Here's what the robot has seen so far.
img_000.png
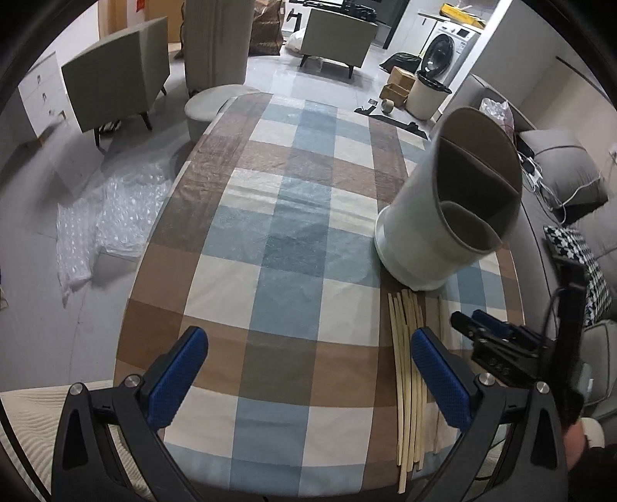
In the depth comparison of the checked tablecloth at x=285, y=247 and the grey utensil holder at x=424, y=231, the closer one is the grey utensil holder.
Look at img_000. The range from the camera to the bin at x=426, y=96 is 1048 mm.
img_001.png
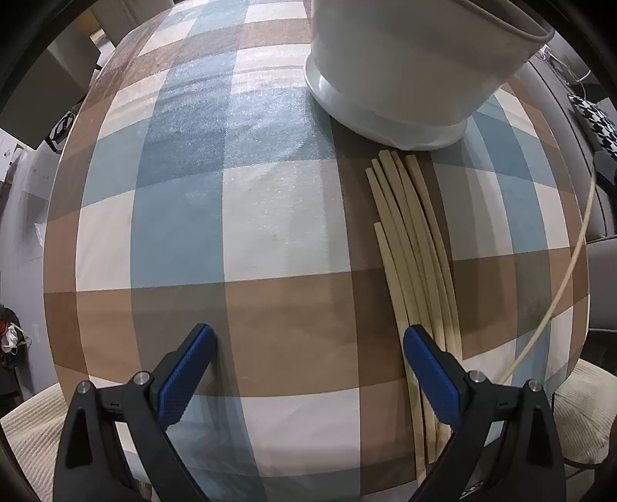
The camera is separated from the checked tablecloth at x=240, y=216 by 110 mm.
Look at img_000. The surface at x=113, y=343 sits 430 mm from the camera.
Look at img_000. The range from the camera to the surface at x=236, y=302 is 211 mm.
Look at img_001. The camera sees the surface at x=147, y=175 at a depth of 111 mm.
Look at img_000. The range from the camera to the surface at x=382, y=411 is 195 mm.
